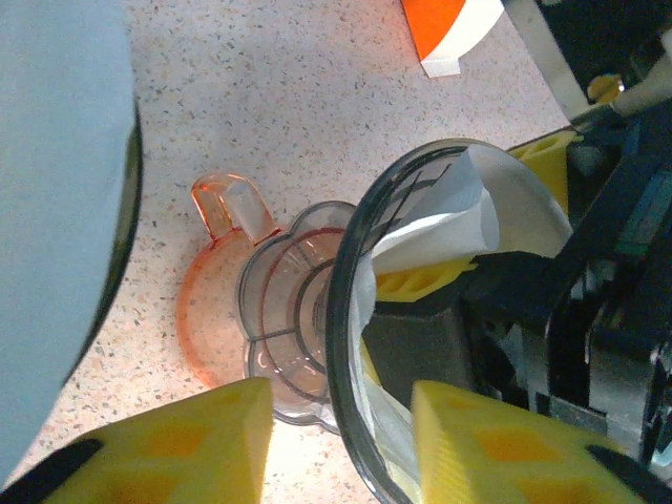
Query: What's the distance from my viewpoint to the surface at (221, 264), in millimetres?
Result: ~235 millimetres
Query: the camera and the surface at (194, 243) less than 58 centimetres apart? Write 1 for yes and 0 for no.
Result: 1
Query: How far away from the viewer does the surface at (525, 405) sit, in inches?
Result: ~3.8 inches
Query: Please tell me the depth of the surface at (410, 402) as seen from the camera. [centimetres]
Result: ~12.6 centimetres
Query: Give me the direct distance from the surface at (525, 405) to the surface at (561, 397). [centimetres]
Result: ~1.1 centimetres
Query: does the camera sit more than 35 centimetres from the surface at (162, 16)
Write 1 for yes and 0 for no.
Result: 0
